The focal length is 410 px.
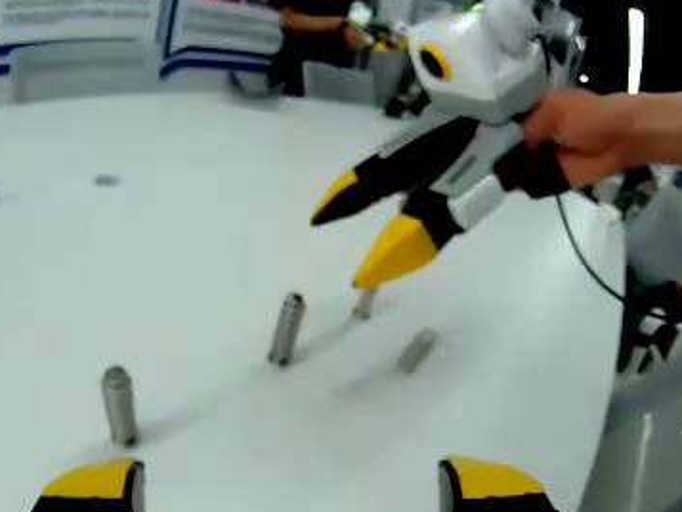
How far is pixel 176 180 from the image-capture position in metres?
0.502

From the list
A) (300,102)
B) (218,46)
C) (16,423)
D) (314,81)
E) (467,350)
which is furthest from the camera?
(218,46)

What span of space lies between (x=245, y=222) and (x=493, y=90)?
0.316 m

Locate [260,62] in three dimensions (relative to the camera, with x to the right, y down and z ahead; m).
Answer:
(-0.498, -1.301, 2.453)

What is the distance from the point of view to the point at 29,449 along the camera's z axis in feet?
0.505

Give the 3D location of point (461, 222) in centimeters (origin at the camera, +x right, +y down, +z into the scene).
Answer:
(6.8, -1.9, 22.3)

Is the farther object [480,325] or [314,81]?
[314,81]

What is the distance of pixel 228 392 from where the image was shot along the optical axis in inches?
9.52

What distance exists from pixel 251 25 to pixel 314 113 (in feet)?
5.112

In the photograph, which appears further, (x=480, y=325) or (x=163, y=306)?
(x=480, y=325)

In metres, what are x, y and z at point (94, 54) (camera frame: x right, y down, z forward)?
(-0.611, -0.535, 0.810)

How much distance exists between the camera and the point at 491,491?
8.4 cm

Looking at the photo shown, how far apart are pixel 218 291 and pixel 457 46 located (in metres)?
0.258

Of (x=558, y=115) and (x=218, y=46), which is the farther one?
(x=218, y=46)

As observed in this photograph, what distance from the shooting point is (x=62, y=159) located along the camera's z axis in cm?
47.5

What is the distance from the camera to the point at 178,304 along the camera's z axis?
29.9 centimetres

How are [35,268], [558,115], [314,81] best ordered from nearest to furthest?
[558,115]
[35,268]
[314,81]

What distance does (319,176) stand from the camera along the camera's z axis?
656 mm

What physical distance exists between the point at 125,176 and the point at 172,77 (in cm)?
196.0

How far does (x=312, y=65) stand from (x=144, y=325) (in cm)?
139.1

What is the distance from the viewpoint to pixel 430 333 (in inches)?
13.09

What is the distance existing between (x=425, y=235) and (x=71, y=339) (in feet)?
0.794

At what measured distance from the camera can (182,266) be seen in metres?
0.344
